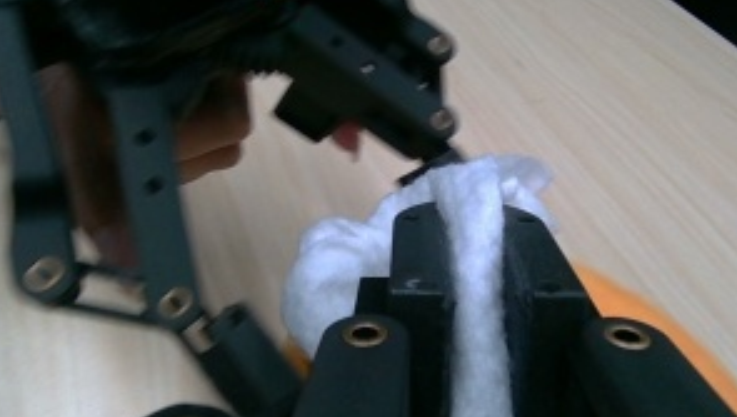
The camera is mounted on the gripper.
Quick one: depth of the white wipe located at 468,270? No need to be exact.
Its depth is about 3 in.

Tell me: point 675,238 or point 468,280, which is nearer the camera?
Point 468,280 is in front.

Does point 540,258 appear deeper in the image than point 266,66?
no

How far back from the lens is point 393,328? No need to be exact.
Roughly 3 in from the viewpoint.

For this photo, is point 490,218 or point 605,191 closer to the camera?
Point 490,218, I think.

